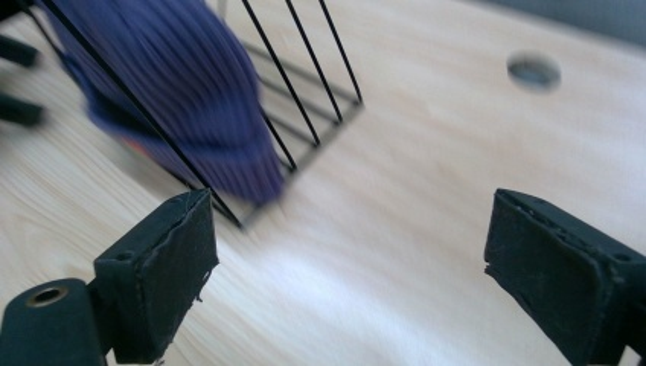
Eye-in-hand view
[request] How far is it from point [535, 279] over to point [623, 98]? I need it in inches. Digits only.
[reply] 12.8
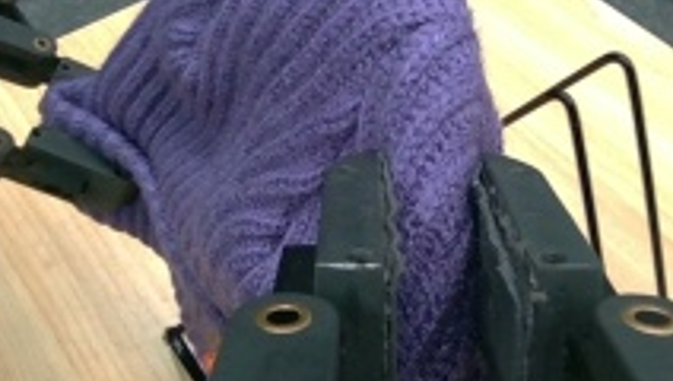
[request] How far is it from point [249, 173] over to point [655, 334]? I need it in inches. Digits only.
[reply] 3.8
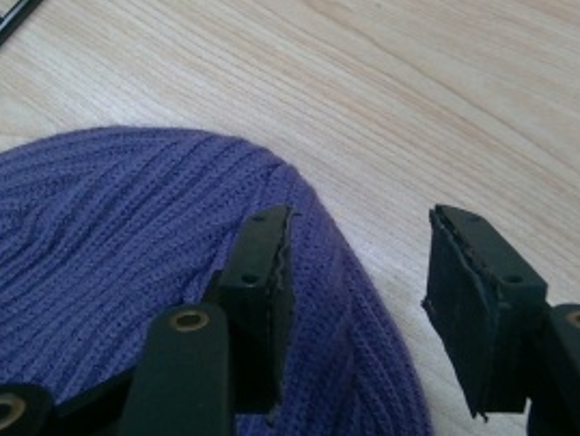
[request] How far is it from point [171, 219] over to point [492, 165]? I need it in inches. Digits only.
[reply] 4.2
